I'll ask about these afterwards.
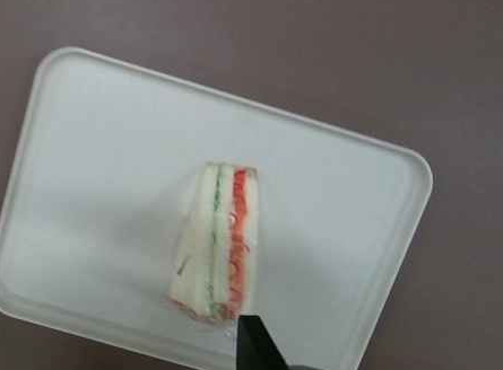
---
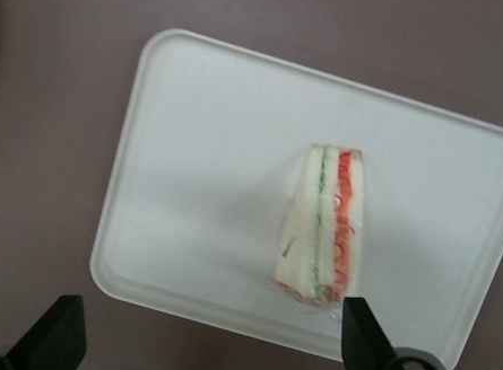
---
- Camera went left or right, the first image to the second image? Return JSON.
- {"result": "left"}
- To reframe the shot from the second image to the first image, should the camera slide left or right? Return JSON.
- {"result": "right"}
